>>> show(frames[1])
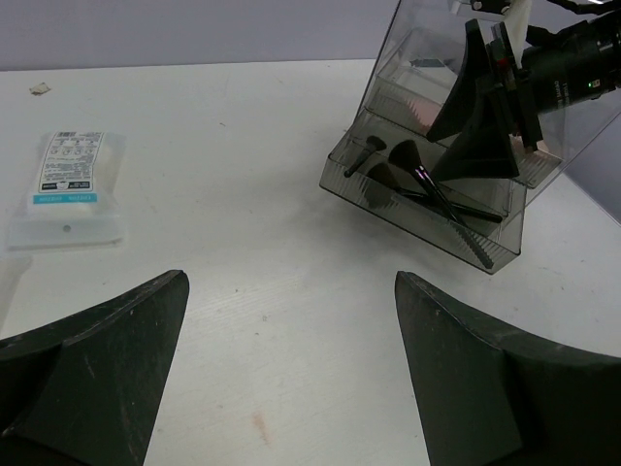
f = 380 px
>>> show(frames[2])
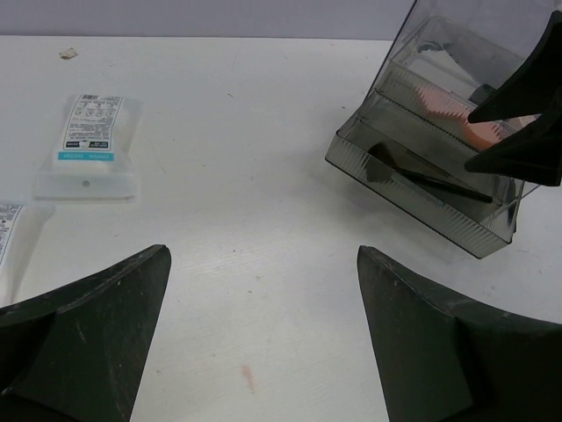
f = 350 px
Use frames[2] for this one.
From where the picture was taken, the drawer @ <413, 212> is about 0.440 meters away.
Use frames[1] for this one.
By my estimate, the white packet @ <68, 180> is 0.419 meters from the camera.
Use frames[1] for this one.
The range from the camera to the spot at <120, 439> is 0.099 meters.
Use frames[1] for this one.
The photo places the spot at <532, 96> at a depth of 0.292 meters.
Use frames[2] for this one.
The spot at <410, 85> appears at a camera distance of 0.448 meters.
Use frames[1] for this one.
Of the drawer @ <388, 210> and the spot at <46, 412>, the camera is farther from the drawer @ <388, 210>.
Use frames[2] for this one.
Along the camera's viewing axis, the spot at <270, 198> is 0.478 meters out.
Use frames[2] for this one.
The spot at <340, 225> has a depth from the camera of 0.477 meters.
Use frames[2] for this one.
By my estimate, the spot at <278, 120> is 0.567 meters from the camera.
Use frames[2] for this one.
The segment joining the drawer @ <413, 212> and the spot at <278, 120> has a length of 0.261 meters.
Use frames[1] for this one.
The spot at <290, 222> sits 0.504 meters from the camera.
